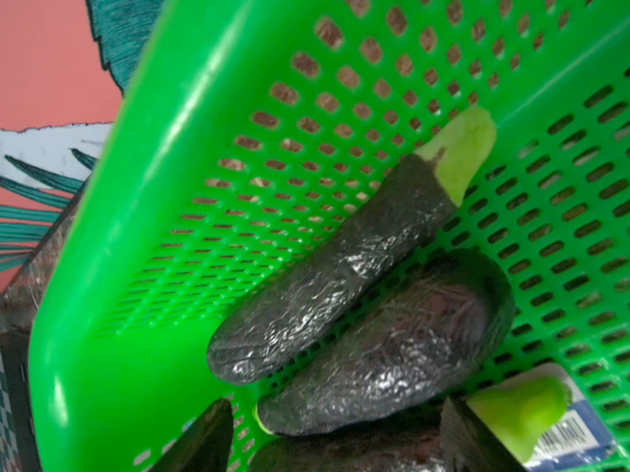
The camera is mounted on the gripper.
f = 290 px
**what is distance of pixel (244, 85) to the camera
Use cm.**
6.6

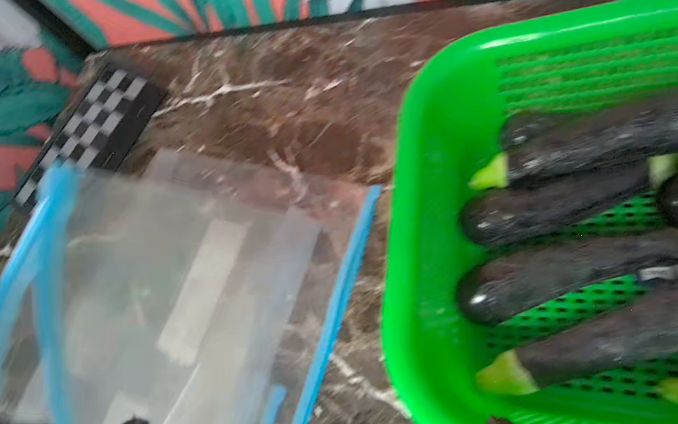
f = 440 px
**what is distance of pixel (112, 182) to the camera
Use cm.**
58.5

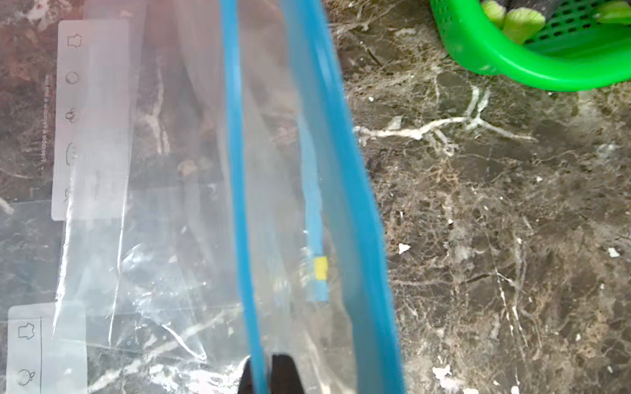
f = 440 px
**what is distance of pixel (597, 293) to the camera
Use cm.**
33.6

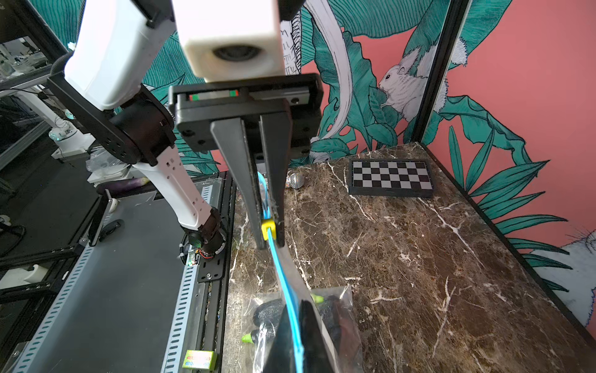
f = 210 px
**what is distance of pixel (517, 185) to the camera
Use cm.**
49.5

